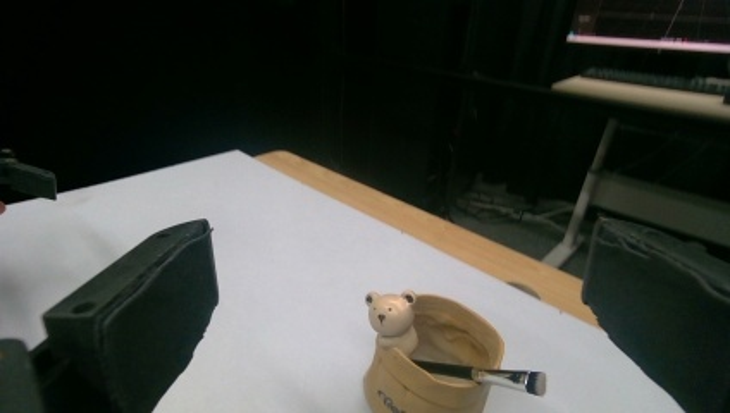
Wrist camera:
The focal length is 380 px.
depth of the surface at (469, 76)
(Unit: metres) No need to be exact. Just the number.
1.14
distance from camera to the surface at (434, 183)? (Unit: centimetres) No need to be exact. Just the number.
183
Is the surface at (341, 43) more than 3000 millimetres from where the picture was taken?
no
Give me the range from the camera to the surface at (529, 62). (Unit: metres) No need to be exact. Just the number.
1.75
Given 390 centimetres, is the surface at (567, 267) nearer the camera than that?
yes
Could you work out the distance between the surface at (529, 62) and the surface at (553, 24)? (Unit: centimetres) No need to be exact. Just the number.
18
